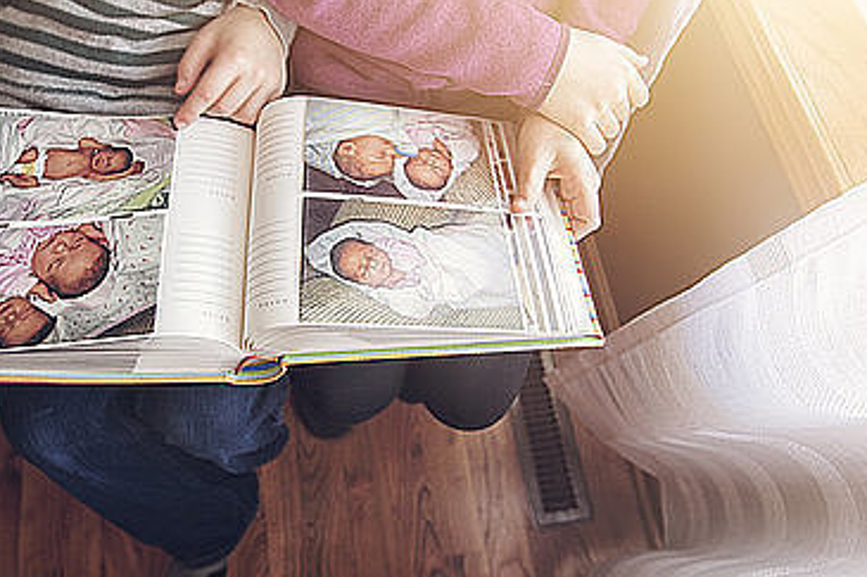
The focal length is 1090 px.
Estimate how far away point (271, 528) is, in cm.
118.5
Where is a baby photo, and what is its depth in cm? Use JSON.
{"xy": [51, 283], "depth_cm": 73.7}
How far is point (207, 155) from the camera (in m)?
0.80
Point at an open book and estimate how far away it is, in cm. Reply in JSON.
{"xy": [241, 245], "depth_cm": 77.1}
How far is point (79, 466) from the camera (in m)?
0.88
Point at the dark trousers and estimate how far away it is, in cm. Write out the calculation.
Pixel: (153, 454)
Endpoints: (1, 423), (255, 478)
Span in the image = √((255 − 1)² + (478 − 423)²) = 260 px
Actual span ≈ 21.5 cm
Depth = focal length × actual span / span in the image = 1090 × 21.5 / 260 = 90.1 cm
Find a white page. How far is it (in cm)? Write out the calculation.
Pixel: (276, 219)
Endpoints: (269, 326), (283, 100)
Span in the image = √((283 − 269)² + (326 − 100)²) = 226 px
Actual span ≈ 15.7 cm
Depth = focal length × actual span / span in the image = 1090 × 15.7 / 226 = 75.7 cm
